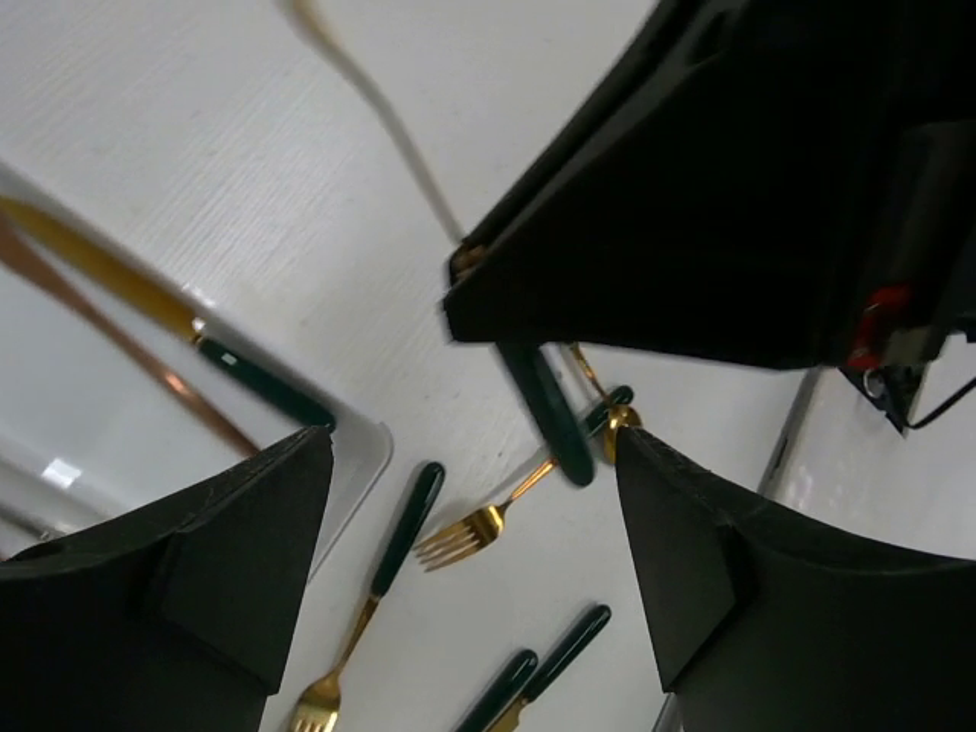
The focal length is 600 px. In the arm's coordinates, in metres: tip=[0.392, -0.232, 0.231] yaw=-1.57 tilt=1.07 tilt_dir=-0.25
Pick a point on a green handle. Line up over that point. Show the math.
Green handle: pixel (429, 484)
Going straight down, the gripper lands at: (328, 446)
Gap right in the image ~ 0.059 m
Gap up in the image ~ -0.023 m
Image right, in the arm's axes = (cos(yaw), sin(yaw)) = (cos(-1.57), sin(-1.57)) = (0.001, -1.000)
Image up, in the arm's axes = (-sin(yaw), cos(yaw)) = (1.000, 0.001)
Move = gap right * image right + gap up * image up = 0.059 * (0.001, -1.000) + (-0.023) * (1.000, 0.001) = (-0.023, -0.059) m
Target = tip + move = (0.392, -0.232) + (-0.023, -0.059) = (0.369, -0.291) m
Length of the move = sqrt((-0.023)**2 + (-0.059)**2) = 0.063 m
Lined up before the move (within 0.02 m)? 0.063 >= 0.02, so no
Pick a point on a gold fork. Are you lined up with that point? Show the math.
Gold fork: pixel (468, 534)
Going straight down, the gripper lands at: (328, 446)
Gap right in the image ~ 0.087 m
Gap up in the image ~ -0.054 m
Image right, in the arm's axes = (cos(yaw), sin(yaw)) = (cos(-1.57), sin(-1.57)) = (0.001, -1.000)
Image up, in the arm's axes = (-sin(yaw), cos(yaw)) = (1.000, 0.001)
Move = gap right * image right + gap up * image up = 0.087 * (0.001, -1.000) + (-0.054) * (1.000, 0.001) = (-0.054, -0.087) m
Target = tip + move = (0.392, -0.232) + (-0.054, -0.087) = (0.338, -0.319) m
Length of the move = sqrt((-0.054)**2 + (-0.087)**2) = 0.102 m
Lined up (within 0.02 m)? 0.102 >= 0.02, so no
